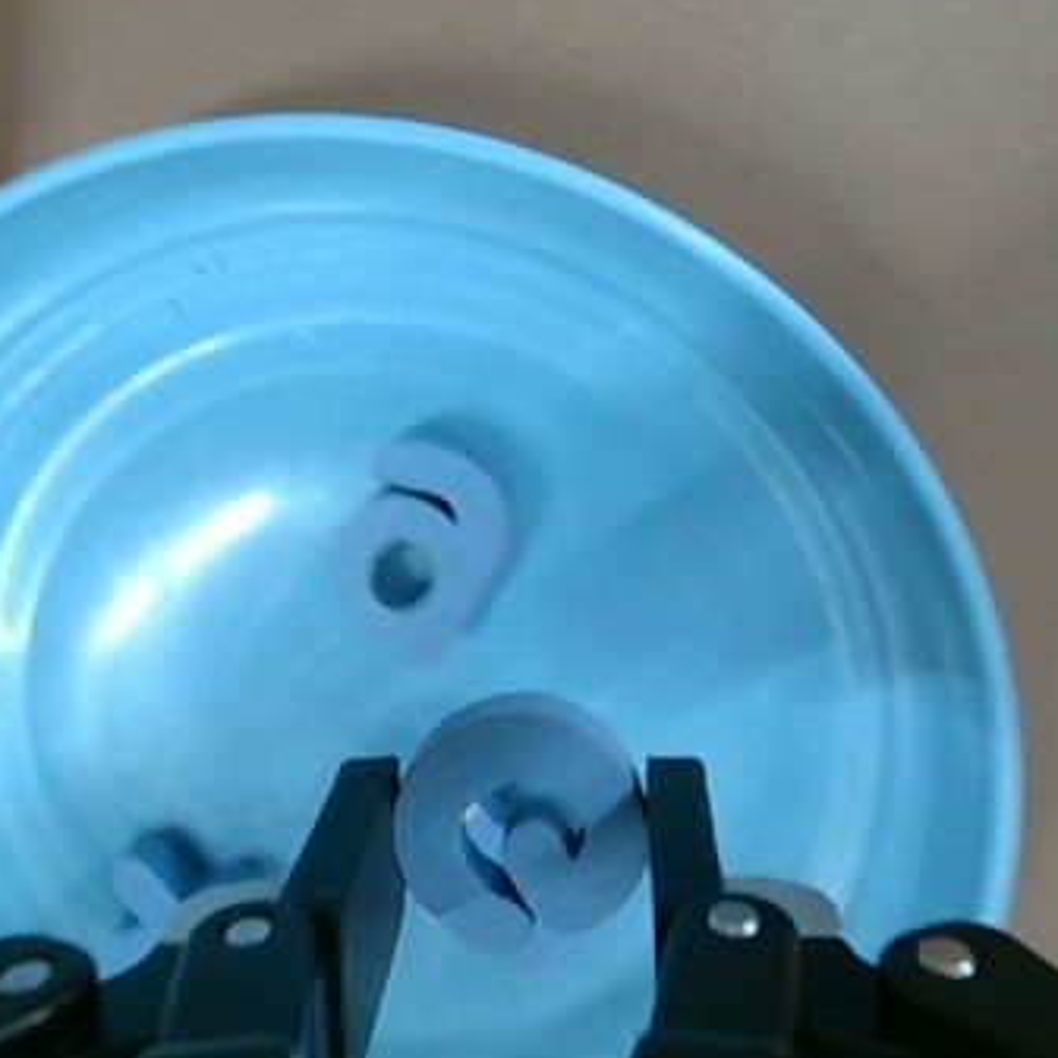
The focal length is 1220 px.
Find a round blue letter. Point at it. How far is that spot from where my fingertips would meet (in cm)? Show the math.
Where the fingertips would meet: pixel (518, 823), depth ≈ 16.4 cm
Round blue letter: pixel (511, 829), depth ≈ 14.1 cm
Ahead = object depth - fingertip depth = 14.1 - 16.4 = -2.3 cm
Right of the fingertips ≈ 0.1 cm
Down from the fingertips ≈ -0.8 cm
Straight-line distance = √(ahead² + right² + down²) = √((-2.3)² + 0.1² + (-0.8)²) = 2.4 cm
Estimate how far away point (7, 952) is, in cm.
10.9
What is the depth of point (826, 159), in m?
0.187
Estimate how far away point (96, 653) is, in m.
0.206
